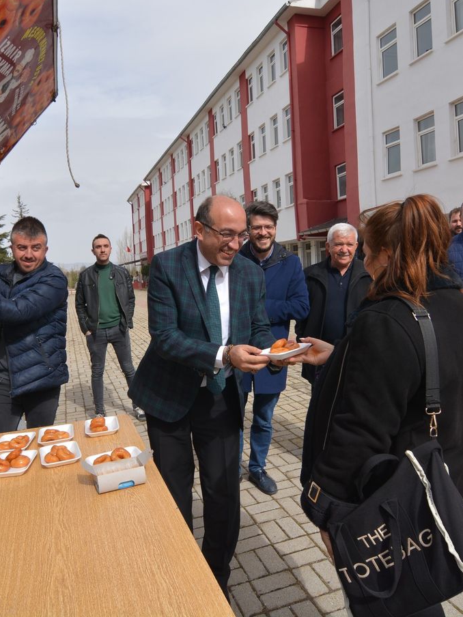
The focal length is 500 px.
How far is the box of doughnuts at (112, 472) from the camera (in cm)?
181.2
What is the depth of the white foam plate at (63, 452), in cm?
216.0
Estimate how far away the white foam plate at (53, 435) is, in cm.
247.7
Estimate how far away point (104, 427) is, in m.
2.46
